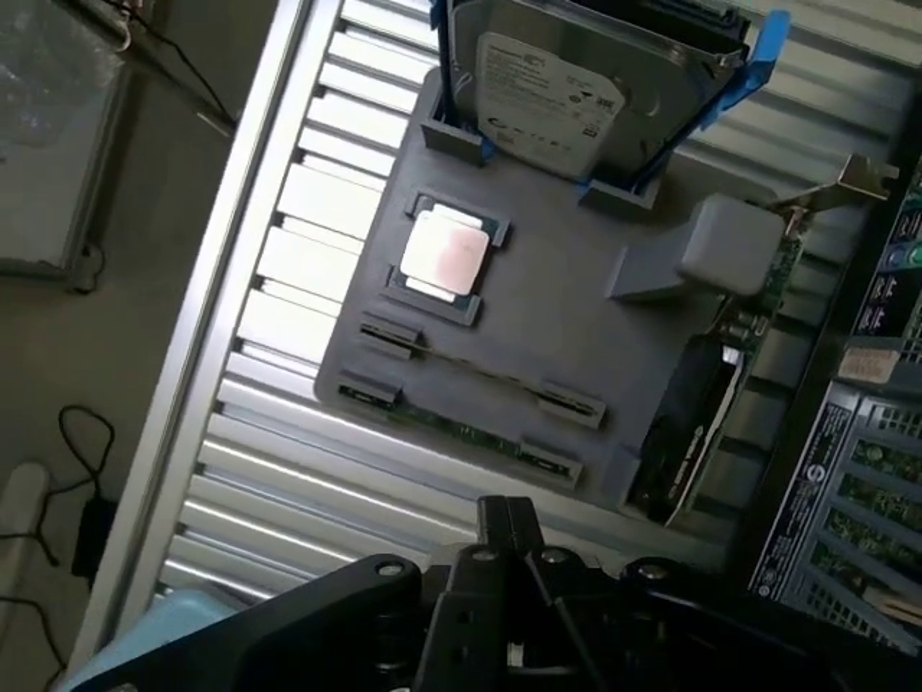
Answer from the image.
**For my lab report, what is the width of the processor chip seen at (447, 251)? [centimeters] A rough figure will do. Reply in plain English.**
The processor chip seen at (447, 251) is approximately 4 cm in width.

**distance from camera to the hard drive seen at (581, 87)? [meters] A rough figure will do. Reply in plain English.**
From the viewpoint of this photo, the hard drive seen at (581, 87) is 0.22 m away.

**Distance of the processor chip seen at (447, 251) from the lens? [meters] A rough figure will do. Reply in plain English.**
The processor chip seen at (447, 251) sits 0.32 m from the camera.

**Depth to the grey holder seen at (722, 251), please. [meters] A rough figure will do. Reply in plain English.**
The grey holder seen at (722, 251) lies at roughly 0.19 m from the camera.

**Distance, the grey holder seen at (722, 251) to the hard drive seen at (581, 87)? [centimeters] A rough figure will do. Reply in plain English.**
The straight-line distance between the grey holder seen at (722, 251) and the hard drive seen at (581, 87) is 8 cm.

